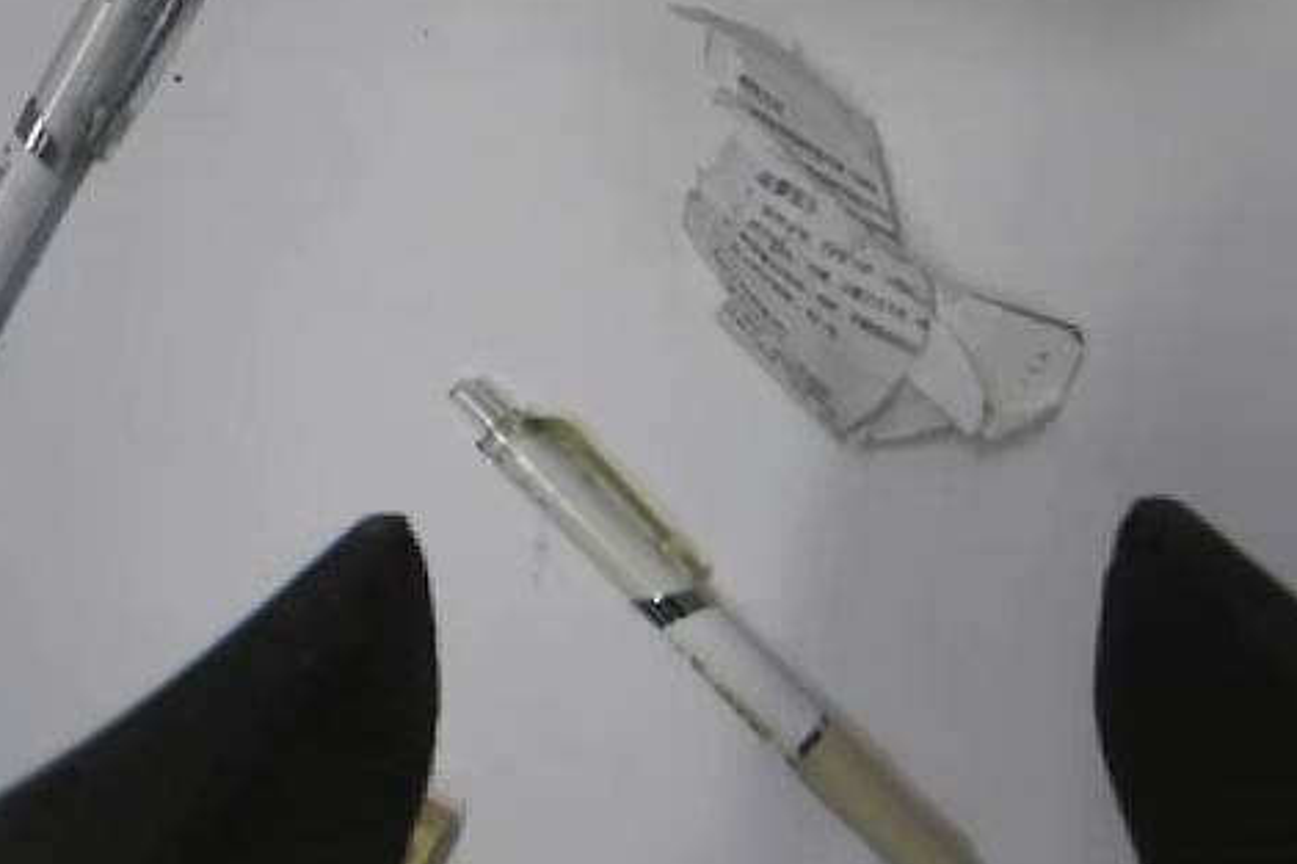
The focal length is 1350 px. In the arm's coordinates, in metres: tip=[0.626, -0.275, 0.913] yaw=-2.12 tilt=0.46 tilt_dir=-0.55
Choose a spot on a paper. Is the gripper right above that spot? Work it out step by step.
Paper: pixel (837, 269)
Going straight down, the gripper lands at: (759, 481)
Error right in the image ~ 0.014 m
Error up in the image ~ 0.039 m
Image right, in the arm's axes = (cos(yaw), sin(yaw)) = (cos(-2.12), sin(-2.12)) = (-0.522, -0.853)
Image up, in the arm's axes = (-sin(yaw), cos(yaw)) = (0.853, -0.522)
Move = error right * image right + error up * image up = 0.014 * (-0.522, -0.853) + 0.039 * (0.853, -0.522) = (0.026, -0.032) m
Goal = tip + move = (0.626, -0.275) + (0.026, -0.032) = (0.652, -0.307) m
Length of the move = sqrt(0.026**2 + (-0.032)**2) = 0.041 m
Lined up (within 0.02 m)? 0.041 >= 0.02, so no
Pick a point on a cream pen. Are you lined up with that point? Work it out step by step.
Cream pen: pixel (729, 658)
Going straight down, the gripper lands at: (759, 481)
Error right in the image ~ -0.005 m
Error up in the image ~ -0.031 m
Image right, in the arm's axes = (cos(yaw), sin(yaw)) = (cos(-2.12), sin(-2.12)) = (-0.522, -0.853)
Image up, in the arm's axes = (-sin(yaw), cos(yaw)) = (0.853, -0.522)
Move = error right * image right + error up * image up = -0.005 * (-0.522, -0.853) + (-0.031) * (0.853, -0.522) = (-0.024, 0.020) m
Goal = tip + move = (0.626, -0.275) + (-0.024, 0.020) = (0.602, -0.255) m
Length of the move = sqrt((-0.024)**2 + 0.020**2) = 0.031 m
Lined up (within 0.02 m)? 0.031 >= 0.02, so no
